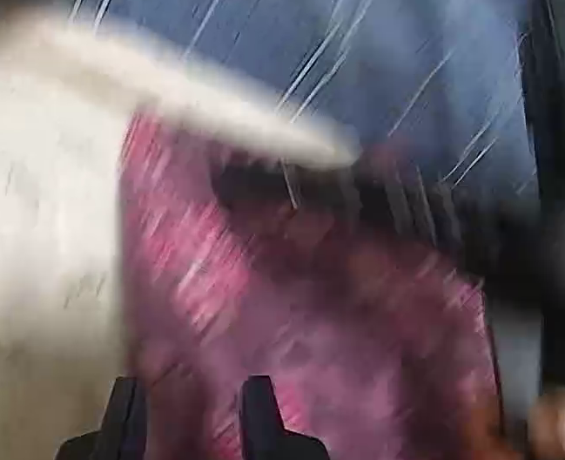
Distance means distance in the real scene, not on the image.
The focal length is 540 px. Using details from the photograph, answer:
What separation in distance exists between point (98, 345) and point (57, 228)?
55mm

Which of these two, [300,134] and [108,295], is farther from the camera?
[300,134]

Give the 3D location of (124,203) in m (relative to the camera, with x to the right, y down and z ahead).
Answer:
(-0.070, -0.012, 0.231)

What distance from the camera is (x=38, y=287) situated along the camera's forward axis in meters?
0.188

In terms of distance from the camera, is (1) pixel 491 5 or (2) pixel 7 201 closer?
(2) pixel 7 201

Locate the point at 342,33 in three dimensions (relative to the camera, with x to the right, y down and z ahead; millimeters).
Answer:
(41, -127, 331)

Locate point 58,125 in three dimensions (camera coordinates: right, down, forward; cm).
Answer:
(-11.0, -5.4, 24.9)

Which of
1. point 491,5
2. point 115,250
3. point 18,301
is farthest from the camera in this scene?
point 491,5

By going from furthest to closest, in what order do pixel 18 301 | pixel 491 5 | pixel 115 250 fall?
pixel 491 5, pixel 115 250, pixel 18 301

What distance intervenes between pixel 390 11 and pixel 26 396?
1.013ft

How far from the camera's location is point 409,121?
15.10 inches

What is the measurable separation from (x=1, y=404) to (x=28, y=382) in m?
0.013

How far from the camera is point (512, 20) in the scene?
0.359 m

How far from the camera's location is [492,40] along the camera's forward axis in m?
0.365

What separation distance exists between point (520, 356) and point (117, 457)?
0.118m

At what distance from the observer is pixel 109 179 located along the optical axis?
246 mm

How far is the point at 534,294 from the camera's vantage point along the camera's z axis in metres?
0.148

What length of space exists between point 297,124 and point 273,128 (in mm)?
22

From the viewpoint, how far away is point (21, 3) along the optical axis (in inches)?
10.00

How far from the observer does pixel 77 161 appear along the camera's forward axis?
0.792 ft

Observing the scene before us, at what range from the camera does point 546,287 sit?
146mm

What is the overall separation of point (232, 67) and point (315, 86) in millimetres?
58
